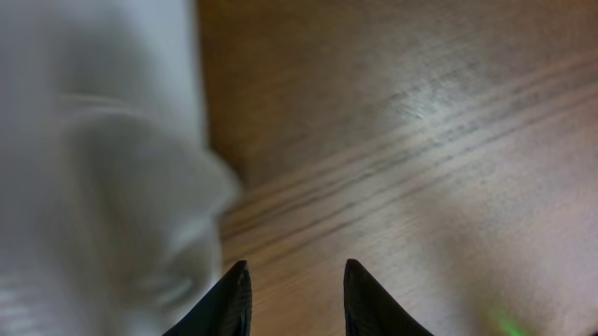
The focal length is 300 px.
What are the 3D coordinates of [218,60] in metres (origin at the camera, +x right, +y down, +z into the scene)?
(-0.025, -0.033, 0.092)

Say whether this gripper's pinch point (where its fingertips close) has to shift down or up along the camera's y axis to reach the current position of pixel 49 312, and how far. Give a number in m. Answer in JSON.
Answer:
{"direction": "down", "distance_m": 0.018}

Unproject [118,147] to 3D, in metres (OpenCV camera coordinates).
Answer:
(-0.056, -0.006, 0.093)

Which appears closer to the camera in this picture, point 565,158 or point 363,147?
point 363,147

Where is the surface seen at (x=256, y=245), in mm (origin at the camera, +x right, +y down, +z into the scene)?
(-18, 32, 126)

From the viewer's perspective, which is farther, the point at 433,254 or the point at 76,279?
the point at 433,254

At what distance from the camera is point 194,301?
12.7 cm

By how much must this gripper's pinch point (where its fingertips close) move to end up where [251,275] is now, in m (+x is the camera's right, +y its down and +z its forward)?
(-0.020, 0.013, 0.036)

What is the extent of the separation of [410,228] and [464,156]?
0.043 m

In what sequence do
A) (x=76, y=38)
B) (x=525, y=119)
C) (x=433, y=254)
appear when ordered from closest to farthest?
(x=76, y=38)
(x=525, y=119)
(x=433, y=254)

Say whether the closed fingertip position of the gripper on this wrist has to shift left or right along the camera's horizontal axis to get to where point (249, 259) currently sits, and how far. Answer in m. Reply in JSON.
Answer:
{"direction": "left", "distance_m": 0.020}

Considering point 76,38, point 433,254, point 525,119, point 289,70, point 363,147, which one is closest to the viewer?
point 76,38

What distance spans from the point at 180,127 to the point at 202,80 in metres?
0.016

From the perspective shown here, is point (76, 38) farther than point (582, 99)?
No

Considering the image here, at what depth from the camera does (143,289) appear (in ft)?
0.382

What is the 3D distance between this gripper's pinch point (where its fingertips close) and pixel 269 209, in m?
0.033

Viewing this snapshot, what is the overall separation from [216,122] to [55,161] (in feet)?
0.157

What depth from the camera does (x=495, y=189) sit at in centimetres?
16.2

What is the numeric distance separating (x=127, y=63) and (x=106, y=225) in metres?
0.054

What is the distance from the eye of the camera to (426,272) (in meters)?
0.172

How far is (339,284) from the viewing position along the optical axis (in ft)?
0.498

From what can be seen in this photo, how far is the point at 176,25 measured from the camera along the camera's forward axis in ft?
0.278

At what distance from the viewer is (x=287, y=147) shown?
0.112m

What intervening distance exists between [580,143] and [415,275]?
120mm

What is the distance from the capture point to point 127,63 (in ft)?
0.277

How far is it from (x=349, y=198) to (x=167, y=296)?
0.085 m

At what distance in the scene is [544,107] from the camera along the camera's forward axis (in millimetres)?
148
